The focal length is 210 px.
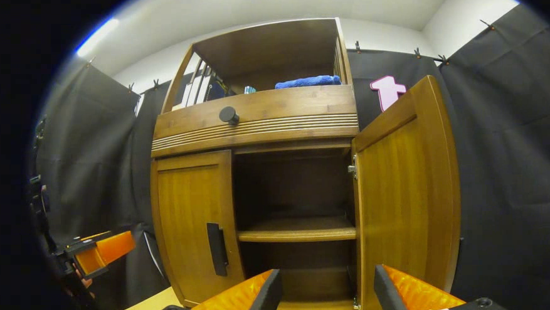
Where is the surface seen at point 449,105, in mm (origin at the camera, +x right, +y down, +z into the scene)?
(920, -372, 775)

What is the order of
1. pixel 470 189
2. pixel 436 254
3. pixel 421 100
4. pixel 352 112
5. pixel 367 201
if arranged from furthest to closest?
pixel 470 189 → pixel 352 112 → pixel 367 201 → pixel 421 100 → pixel 436 254

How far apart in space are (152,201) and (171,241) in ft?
0.461

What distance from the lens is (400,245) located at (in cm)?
19.6

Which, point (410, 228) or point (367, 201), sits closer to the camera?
point (410, 228)

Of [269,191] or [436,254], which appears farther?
[269,191]

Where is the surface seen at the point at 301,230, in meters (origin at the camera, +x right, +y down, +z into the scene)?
(0.062, 0.214, 0.469)

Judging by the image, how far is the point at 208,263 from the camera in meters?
0.445

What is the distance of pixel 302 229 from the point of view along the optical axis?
0.476 meters

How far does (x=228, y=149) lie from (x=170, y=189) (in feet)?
0.719

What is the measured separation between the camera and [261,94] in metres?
0.501

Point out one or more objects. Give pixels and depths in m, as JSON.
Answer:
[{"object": "blue cloth", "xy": [308, 82], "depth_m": 0.501}, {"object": "shelf", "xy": [296, 231], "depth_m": 0.461}]

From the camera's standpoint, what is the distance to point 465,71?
2.208 ft

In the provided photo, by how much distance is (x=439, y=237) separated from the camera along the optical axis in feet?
0.391

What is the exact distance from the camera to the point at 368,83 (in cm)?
93.0

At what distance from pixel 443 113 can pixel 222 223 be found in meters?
0.490

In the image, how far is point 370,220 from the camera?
31.2 cm

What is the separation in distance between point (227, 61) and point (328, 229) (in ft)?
2.654
